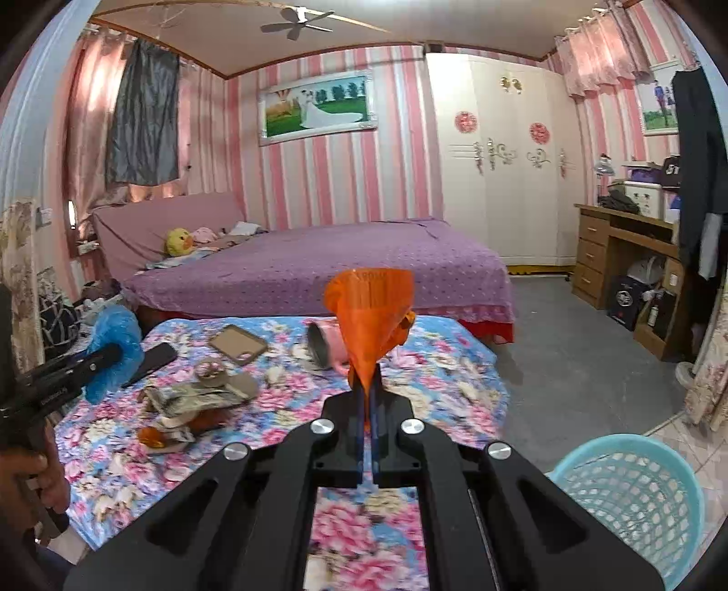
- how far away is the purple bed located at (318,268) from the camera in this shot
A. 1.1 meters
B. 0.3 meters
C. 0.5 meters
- A.
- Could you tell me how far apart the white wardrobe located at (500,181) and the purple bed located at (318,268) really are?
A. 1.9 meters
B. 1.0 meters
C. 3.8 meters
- A.
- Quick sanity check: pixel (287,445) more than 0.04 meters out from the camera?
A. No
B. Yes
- B.
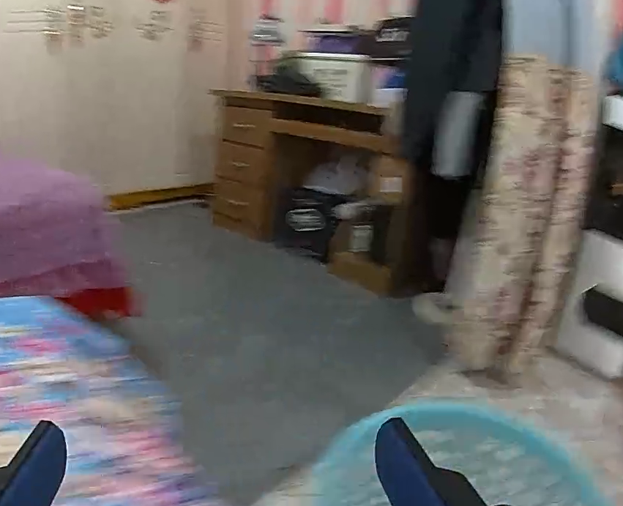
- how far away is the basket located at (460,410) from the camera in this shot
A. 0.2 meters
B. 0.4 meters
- B.
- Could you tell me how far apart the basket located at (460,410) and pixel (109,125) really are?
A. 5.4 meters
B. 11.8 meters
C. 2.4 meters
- C.
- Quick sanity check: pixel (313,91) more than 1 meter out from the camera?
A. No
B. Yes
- B.
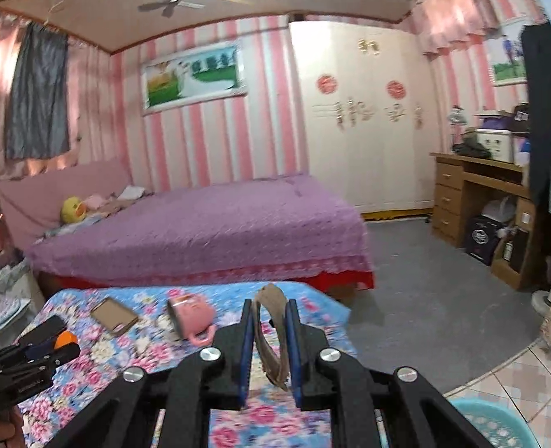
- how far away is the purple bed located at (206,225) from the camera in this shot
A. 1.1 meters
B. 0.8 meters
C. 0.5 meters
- A.
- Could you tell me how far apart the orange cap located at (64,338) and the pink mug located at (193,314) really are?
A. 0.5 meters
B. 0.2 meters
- B.
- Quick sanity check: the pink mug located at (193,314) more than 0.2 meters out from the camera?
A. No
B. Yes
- B.
